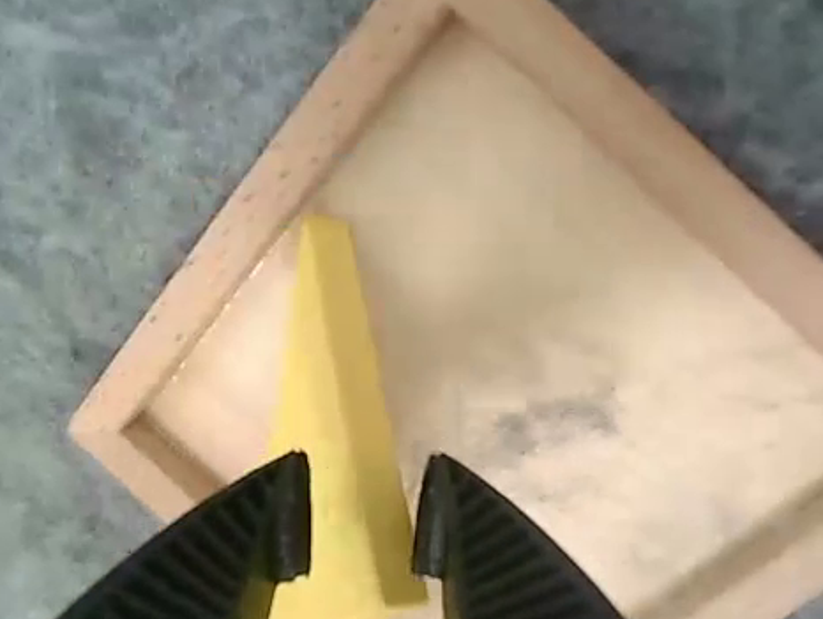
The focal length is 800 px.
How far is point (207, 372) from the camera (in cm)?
17.2
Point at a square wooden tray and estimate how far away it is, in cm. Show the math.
Location: (601, 324)
Edge pixels: (250, 173), (806, 600)
Size in pixels = √((806 − 250)² + (600 − 173)²) = 701 px
Physical size ≈ 12.4 cm
Depth = focal length × physical size / size in pixels = 800 × 12.4 / 701 = 14.2 cm
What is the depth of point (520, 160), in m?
0.139
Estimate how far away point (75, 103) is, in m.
0.164
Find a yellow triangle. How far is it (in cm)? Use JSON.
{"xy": [324, 333], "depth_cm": 14.7}
